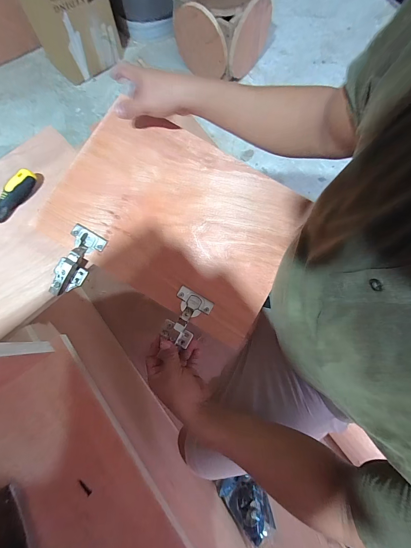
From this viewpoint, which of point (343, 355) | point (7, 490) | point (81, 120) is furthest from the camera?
point (81, 120)

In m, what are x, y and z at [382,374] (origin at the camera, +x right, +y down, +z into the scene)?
(0.151, 0.086, 0.223)

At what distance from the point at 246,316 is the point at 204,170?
0.869ft

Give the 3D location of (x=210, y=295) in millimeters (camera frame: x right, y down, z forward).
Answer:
(7, 35, 432)

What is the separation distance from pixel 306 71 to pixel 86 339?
1.510 metres

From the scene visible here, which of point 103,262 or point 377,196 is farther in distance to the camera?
point 103,262

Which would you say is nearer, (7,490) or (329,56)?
(7,490)

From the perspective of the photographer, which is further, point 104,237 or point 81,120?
point 81,120

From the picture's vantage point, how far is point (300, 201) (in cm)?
45.7

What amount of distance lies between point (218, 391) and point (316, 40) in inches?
66.48

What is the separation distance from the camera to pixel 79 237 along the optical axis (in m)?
0.444

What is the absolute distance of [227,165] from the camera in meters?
0.465

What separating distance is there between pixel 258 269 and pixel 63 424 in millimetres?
390

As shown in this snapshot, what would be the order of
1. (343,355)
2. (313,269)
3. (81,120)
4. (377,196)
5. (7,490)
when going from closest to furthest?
(377,196)
(343,355)
(313,269)
(7,490)
(81,120)

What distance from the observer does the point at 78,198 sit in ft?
1.482

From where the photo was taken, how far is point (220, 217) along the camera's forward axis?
0.453 metres

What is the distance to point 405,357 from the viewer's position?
206 mm

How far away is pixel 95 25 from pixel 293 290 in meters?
1.410

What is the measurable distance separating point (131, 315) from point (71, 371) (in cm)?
49.8

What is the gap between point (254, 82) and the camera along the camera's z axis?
1255 mm

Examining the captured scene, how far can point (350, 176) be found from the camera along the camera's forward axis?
0.841 ft

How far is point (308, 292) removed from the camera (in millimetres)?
329

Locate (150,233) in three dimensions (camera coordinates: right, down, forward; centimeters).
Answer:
(-9.3, -6.9, 44.5)
